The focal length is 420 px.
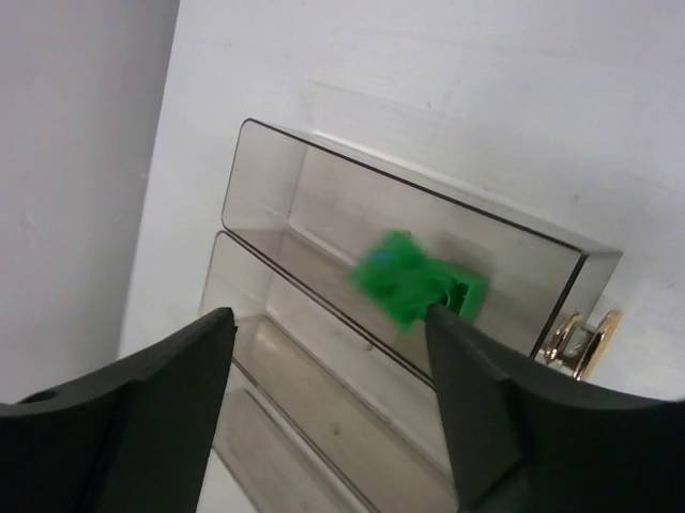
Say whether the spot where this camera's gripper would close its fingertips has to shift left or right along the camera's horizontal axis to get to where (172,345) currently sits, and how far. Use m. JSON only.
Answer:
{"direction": "left", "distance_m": 0.038}

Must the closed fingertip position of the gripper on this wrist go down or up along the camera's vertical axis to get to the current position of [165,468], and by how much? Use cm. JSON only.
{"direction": "down", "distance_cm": 2.8}

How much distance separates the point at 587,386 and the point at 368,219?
0.213m

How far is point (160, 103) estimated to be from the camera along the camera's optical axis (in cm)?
58.2

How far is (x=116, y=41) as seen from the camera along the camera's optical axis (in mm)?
513

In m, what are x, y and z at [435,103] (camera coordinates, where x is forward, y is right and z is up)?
(0.247, 0.053, 0.092)

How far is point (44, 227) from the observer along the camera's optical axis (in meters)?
0.548

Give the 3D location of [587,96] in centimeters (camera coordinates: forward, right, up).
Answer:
(19.2, 11.1, 7.5)

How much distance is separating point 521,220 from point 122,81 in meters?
0.538

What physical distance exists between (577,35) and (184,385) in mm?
220

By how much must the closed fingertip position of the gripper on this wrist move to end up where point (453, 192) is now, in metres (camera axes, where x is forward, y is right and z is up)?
(0.090, 0.067, 0.057)

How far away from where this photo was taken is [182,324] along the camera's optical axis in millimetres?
471

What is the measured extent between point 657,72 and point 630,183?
0.151 feet

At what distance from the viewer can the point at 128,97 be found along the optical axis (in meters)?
0.551

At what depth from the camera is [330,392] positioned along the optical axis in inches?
12.26

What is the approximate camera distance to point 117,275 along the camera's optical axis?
0.649 meters

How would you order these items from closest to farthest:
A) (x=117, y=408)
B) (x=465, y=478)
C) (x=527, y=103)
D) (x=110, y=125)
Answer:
(x=117, y=408), (x=465, y=478), (x=527, y=103), (x=110, y=125)

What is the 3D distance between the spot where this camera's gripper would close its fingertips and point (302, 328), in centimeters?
18.6

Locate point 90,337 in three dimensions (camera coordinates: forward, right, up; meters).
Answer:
(0.663, -0.402, -0.123)

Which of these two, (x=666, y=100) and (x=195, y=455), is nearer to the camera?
(x=195, y=455)

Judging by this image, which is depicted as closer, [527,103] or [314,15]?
[527,103]

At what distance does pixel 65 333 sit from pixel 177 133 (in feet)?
1.254

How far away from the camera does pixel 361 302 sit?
0.288 m

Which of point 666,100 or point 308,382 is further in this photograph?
point 308,382

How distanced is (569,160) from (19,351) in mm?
717

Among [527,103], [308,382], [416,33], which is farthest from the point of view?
[308,382]

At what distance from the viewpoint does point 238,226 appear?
303 millimetres
